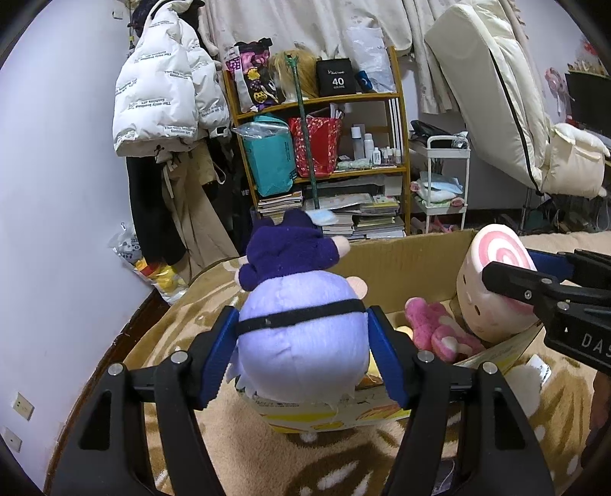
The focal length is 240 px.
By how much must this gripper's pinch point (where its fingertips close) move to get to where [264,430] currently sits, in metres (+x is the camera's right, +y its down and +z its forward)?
(-0.037, 0.145, 0.049)

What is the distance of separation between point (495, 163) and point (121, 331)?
6.022 feet

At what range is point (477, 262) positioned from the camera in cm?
12.3

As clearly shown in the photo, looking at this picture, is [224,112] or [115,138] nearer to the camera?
[115,138]

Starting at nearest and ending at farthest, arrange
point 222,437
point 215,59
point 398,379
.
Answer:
point 398,379 < point 222,437 < point 215,59

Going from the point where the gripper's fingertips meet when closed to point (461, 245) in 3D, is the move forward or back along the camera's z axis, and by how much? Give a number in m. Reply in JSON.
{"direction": "forward", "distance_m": 0.099}

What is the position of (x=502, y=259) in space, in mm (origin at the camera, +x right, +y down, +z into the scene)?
(132, 7, 114)

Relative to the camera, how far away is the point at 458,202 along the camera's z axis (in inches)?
29.43

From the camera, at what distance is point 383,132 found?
3.385 ft

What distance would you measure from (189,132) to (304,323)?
74.1 cm

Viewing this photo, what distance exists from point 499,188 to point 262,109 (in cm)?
145.5

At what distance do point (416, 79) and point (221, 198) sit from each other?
1.168m

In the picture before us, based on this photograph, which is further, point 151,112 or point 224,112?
point 224,112

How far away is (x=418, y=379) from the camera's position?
0.064 metres

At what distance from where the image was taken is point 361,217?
1071 millimetres

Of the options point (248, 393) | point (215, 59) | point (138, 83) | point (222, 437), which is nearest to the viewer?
point (248, 393)

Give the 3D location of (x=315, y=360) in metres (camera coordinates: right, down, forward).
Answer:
(0.005, 0.045, 0.088)

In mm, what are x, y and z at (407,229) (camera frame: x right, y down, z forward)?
(496, -94, 1031)

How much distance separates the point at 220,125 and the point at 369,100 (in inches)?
26.14

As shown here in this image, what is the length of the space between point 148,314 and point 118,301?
7.60 inches

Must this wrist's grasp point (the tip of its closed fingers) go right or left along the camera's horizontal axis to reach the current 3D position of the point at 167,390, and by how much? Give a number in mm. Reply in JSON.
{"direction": "left", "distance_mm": 41}

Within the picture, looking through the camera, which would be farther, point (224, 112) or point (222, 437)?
point (224, 112)

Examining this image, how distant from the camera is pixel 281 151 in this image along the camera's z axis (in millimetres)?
858

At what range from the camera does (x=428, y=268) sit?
24.4 centimetres

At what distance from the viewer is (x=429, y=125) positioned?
698 millimetres

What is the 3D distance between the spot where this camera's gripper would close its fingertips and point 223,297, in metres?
0.300

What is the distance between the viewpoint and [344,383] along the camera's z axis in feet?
0.317
